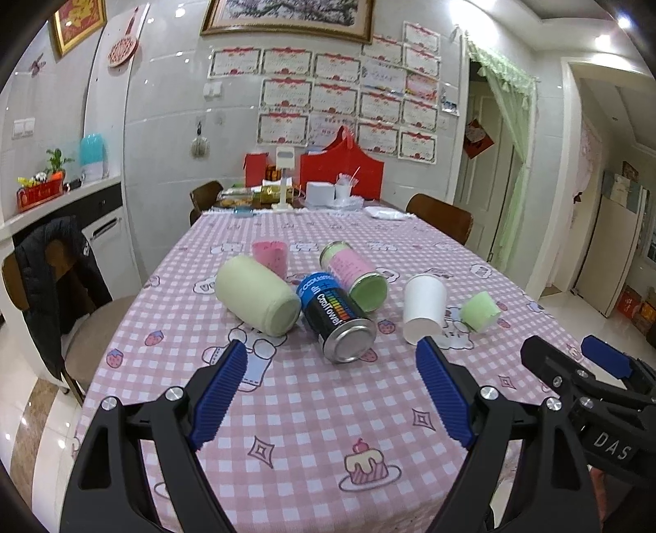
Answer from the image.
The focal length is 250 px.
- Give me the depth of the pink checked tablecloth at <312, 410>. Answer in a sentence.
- Looking through the camera, the pink checked tablecloth at <312, 410> is about 8.8 in away.
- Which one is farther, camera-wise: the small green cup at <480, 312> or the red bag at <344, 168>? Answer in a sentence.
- Comparing how far the small green cup at <480, 312> and the red bag at <344, 168> are from the camera, the farther is the red bag.
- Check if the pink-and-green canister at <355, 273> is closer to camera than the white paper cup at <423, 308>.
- No
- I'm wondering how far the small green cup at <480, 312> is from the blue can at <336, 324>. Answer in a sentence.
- The distance of the blue can at <336, 324> from the small green cup at <480, 312> is about 9.1 in.
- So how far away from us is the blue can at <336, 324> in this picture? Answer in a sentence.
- From the viewpoint of this photo, the blue can at <336, 324> is 10.1 in away.
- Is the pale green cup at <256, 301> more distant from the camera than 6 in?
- Yes
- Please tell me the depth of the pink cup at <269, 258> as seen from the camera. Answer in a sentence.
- Looking through the camera, the pink cup at <269, 258> is about 15.5 in away.
